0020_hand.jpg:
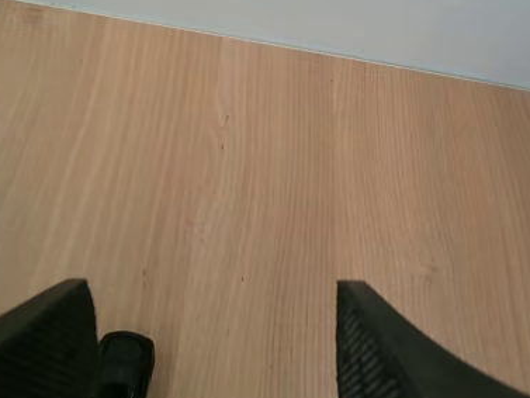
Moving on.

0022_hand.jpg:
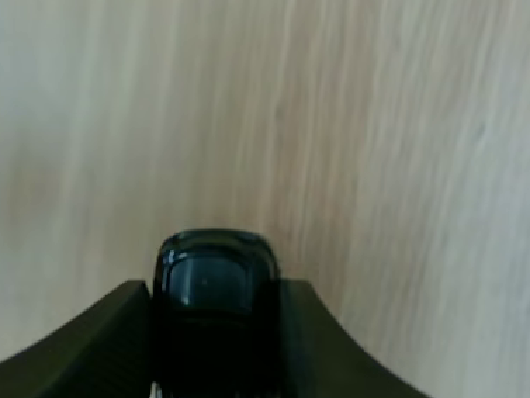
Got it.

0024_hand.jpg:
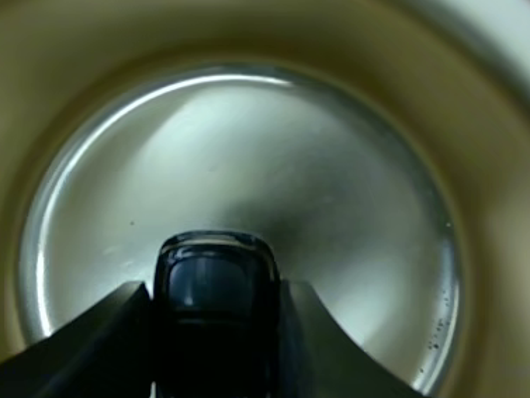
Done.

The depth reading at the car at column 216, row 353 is 113 millimetres.
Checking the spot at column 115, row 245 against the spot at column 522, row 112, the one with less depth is the spot at column 522, row 112.
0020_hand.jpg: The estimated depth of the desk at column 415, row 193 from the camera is 353 millimetres.
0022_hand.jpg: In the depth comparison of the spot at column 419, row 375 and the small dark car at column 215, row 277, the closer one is the small dark car at column 215, row 277.
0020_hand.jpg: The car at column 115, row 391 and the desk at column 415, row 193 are 214 millimetres apart.
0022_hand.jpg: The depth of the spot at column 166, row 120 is 146 millimetres.
